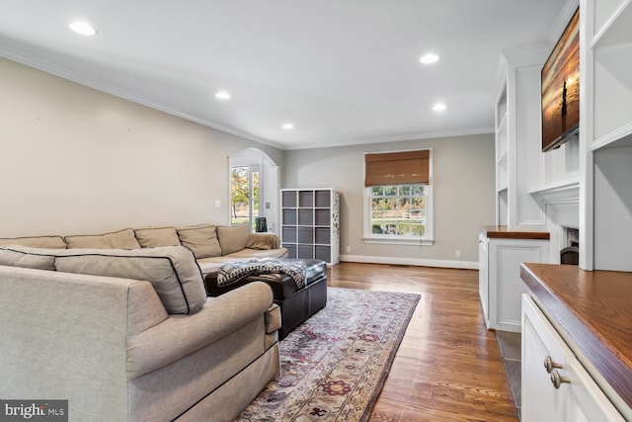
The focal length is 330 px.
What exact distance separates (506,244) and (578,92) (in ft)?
5.02

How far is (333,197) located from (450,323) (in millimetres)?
3601

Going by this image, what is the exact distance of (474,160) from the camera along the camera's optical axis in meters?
5.73

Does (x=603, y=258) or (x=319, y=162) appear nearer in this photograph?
(x=603, y=258)

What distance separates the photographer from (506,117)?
3.20 m

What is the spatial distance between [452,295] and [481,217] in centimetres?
219

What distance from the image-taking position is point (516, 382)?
2066 mm

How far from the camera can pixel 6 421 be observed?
5.14 feet

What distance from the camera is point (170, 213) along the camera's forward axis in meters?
4.39

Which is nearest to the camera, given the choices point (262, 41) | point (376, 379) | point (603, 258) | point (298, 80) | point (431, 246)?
point (603, 258)

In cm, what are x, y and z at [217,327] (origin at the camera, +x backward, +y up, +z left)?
(-153, -54, 46)

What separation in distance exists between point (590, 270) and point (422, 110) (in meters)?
3.78

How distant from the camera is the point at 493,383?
2.08 m

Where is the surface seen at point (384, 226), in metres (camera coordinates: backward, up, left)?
(-6.46, -0.31, -1.35)

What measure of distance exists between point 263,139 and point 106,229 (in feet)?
11.3

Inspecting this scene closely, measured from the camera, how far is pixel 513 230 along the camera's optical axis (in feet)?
9.32

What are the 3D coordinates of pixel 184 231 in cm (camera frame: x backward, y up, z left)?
(-425, -27, 170)

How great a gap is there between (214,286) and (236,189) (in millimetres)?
4801

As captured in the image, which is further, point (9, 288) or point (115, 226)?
point (115, 226)

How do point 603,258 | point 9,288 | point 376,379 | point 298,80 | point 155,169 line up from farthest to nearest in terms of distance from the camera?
point 155,169 → point 298,80 → point 376,379 → point 9,288 → point 603,258

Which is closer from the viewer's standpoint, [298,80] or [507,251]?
[507,251]

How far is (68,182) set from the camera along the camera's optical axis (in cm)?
324

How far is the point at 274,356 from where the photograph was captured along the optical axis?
211cm
